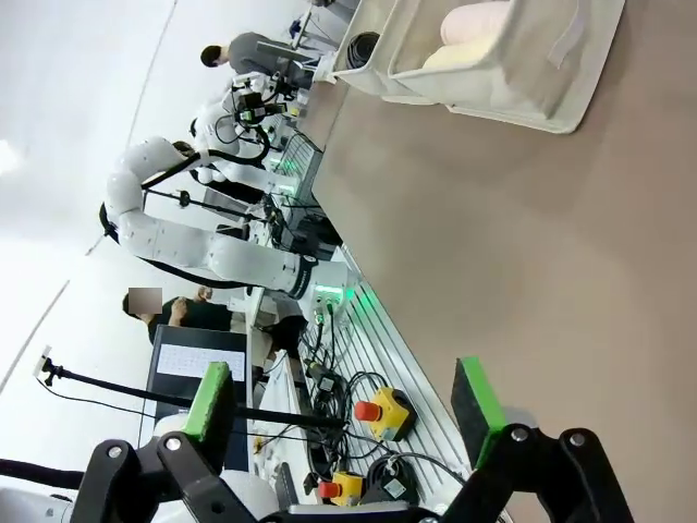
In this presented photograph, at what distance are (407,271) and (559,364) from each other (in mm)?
301

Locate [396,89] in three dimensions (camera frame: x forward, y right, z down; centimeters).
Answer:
(62.7, 8.1, -30.9)

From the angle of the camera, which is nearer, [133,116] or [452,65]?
[452,65]

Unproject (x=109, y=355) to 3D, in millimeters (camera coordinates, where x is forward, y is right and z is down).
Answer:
(2741, -1942, 693)

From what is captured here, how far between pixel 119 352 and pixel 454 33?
328.3 centimetres

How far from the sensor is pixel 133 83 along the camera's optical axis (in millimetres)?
3655

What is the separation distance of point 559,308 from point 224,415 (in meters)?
0.308

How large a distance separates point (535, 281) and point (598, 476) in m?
0.312

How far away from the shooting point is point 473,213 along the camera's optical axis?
471mm

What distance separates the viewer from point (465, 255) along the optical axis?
46.4cm

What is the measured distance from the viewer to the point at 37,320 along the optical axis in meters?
2.586

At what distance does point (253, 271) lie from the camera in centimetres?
103.0

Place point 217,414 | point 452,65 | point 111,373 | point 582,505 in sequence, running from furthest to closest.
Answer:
1. point 111,373
2. point 452,65
3. point 217,414
4. point 582,505

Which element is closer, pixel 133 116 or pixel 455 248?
pixel 455 248

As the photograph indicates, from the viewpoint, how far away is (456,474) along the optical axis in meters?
0.546

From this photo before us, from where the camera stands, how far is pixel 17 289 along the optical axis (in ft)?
9.032

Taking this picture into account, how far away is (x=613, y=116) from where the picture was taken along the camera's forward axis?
11.61 inches

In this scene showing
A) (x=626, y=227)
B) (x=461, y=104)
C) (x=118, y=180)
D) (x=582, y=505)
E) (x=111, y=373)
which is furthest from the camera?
(x=111, y=373)

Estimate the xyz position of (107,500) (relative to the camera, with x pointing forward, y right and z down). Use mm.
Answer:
(65, -54, 51)

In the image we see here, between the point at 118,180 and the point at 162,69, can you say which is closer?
the point at 118,180

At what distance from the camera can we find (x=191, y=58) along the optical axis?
3800 millimetres

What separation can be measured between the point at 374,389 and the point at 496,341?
0.506m

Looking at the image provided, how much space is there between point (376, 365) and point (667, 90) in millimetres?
766
